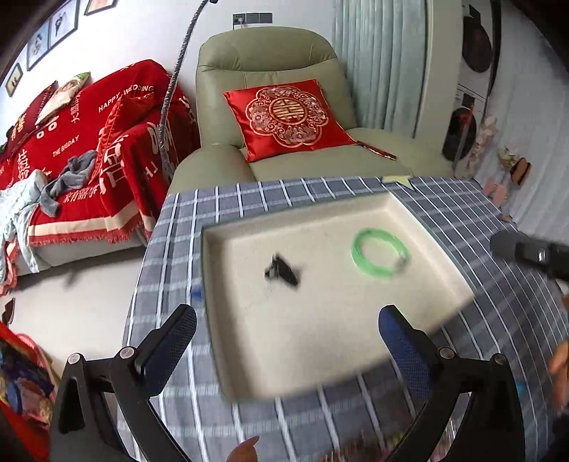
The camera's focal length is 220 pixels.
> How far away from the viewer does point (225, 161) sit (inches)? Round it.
Approx. 24 inches
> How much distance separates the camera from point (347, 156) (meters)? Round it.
Approx. 0.67 meters
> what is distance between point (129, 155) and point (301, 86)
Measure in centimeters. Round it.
Approx. 73 centimeters
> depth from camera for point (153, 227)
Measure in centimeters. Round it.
Approx. 68 centimeters
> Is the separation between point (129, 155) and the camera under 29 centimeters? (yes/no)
No
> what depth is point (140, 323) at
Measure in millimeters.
Approx. 200 millimeters
